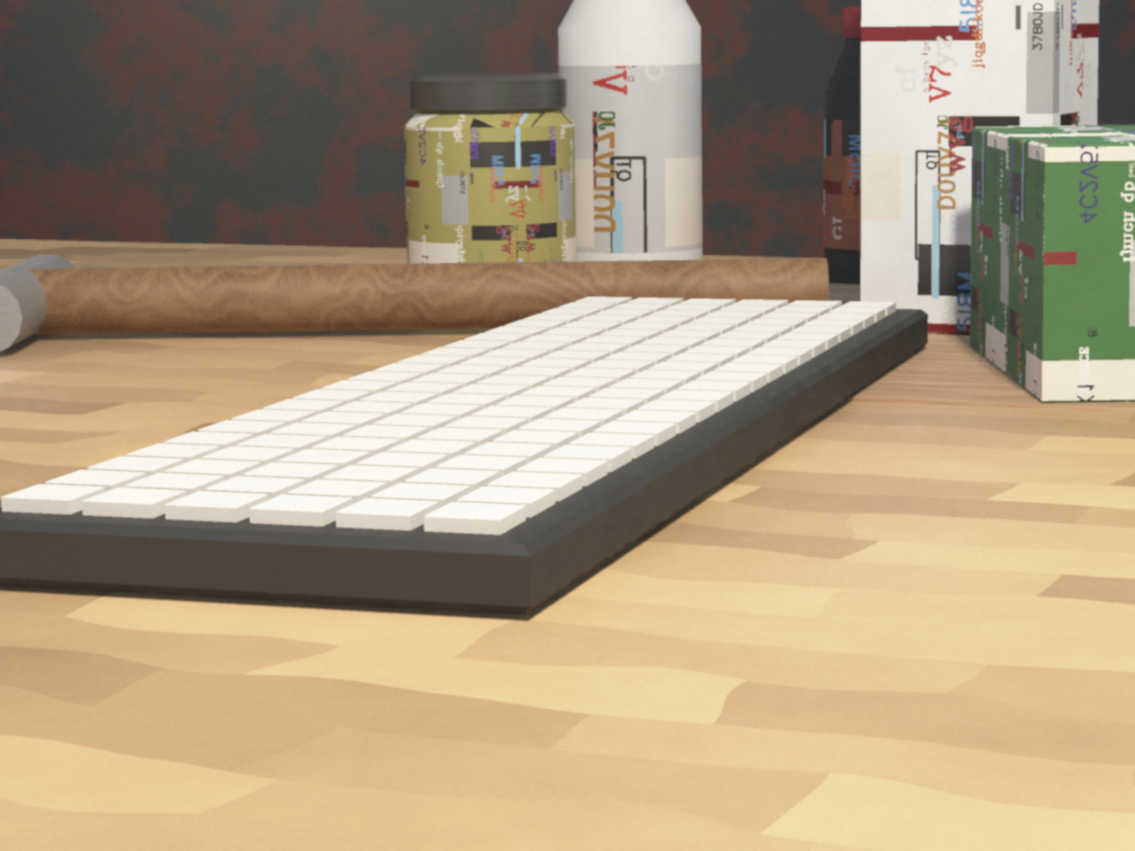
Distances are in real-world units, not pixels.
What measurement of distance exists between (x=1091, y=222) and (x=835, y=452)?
12.6cm

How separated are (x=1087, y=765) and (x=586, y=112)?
761 millimetres

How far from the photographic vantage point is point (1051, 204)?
2.553 feet

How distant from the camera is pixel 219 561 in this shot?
20.97 inches

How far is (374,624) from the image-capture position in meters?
0.515

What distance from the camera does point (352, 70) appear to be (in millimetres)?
3405

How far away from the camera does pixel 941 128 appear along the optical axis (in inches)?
37.41

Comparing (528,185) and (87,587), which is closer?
(87,587)

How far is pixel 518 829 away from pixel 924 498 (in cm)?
27.8

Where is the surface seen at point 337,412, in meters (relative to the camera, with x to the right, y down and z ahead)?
(-0.058, -0.003, 0.672)

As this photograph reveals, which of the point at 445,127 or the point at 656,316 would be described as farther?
the point at 445,127

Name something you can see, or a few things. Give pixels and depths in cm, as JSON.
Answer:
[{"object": "keyboard", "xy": [462, 460], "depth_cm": 59.6}, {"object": "hammer", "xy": [364, 293], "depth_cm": 98.3}]

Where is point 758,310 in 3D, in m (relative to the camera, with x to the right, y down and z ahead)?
(0.064, -0.039, 0.894)

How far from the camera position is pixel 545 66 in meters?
3.431

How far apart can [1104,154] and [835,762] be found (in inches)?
15.83

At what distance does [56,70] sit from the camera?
3.365m

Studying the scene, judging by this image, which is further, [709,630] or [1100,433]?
[1100,433]

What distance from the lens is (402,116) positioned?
3.421 metres
